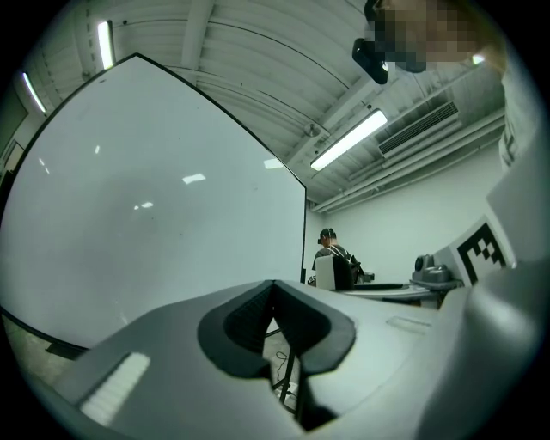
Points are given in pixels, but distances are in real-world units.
<question>Quick check: how far is the spot at pixel (186, 247) from the spot at pixel (342, 287)?</question>
<answer>33 centimetres</answer>
<question>Quick check: how far is the spot at pixel (333, 175) from the spot at pixel (308, 173)?</question>
<answer>44 centimetres</answer>
<question>Quick check: how far is the spot at pixel (279, 145) from the spot at pixel (312, 159)?</question>
<answer>55 centimetres</answer>
<question>So how far away from us is the spot at pixel (342, 287) in this picture?</question>
<answer>12 centimetres</answer>
<question>depth from camera for the spot at pixel (333, 175)</question>
<answer>214 centimetres</answer>
